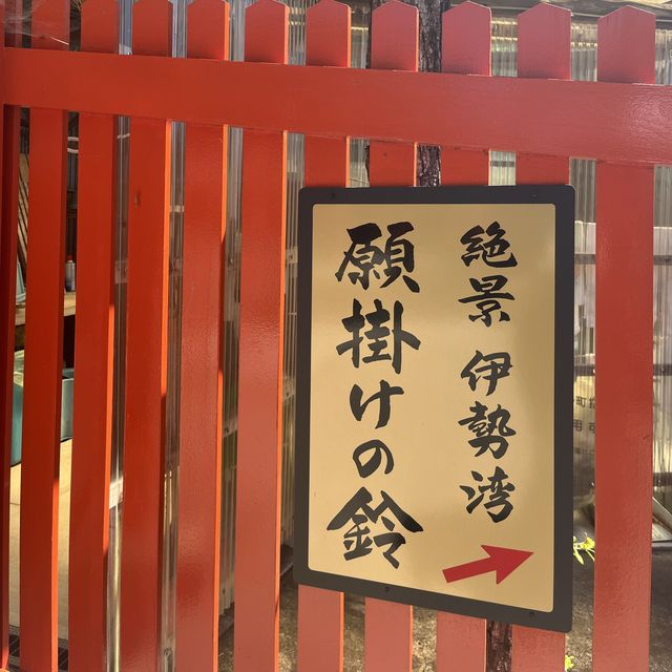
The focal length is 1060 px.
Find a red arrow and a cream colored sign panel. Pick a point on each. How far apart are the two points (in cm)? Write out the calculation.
Red arrow: at (489, 564), depth ≈ 148.5 cm
Cream colored sign panel: at (435, 399), depth ≈ 151.0 cm
Difference across the image ≈ 24.2 cm
Depth difference = 151.0 - 148.5 = 2.5 cm
Distance = sqrt(difference across the image^2 + depth difference^2) = sqrt(24.2^2 + 2.5^2) = 24.3 cm
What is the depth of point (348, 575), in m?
1.543
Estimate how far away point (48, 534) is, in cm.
167.9
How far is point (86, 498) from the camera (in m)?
1.662
